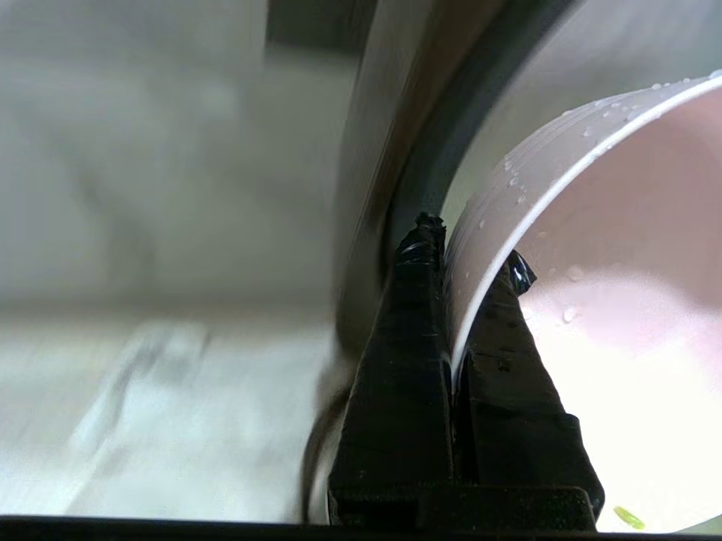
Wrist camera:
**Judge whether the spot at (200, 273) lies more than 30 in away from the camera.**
No

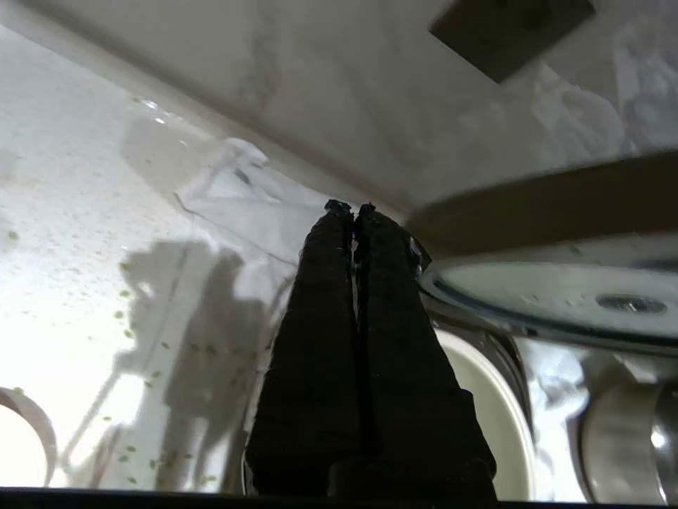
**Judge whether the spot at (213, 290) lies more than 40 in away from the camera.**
No

